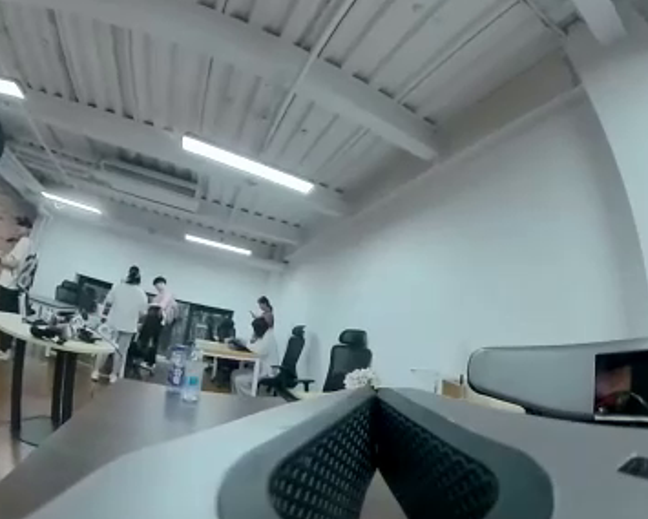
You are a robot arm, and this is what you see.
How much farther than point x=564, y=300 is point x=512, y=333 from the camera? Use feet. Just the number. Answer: 0.9
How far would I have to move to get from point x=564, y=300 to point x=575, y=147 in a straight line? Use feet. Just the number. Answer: 3.3
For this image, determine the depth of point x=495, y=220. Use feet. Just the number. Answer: 5.8
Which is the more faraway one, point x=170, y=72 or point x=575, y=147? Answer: point x=170, y=72
